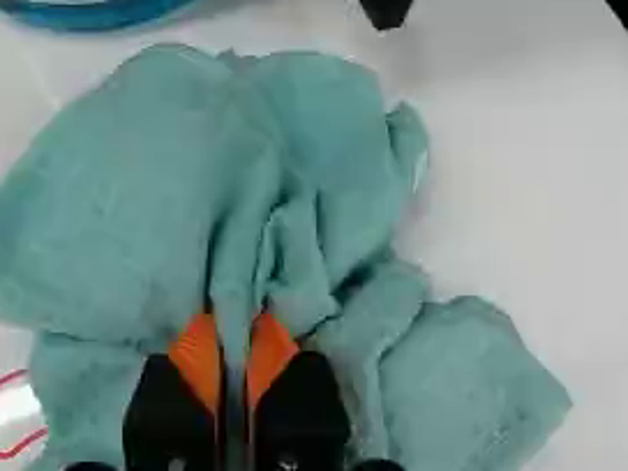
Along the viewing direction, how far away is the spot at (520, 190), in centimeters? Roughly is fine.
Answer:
I'd say 25 centimeters.
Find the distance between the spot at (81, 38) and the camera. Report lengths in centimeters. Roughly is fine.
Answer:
25 centimeters, roughly.
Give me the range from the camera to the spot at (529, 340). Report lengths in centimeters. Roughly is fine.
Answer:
That's 23 centimeters.
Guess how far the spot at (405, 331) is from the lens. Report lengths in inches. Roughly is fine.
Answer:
Around 8 inches.
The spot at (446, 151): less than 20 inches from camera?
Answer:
Yep
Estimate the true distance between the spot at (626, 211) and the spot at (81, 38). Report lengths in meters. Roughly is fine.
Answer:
It comes to 0.25 meters.
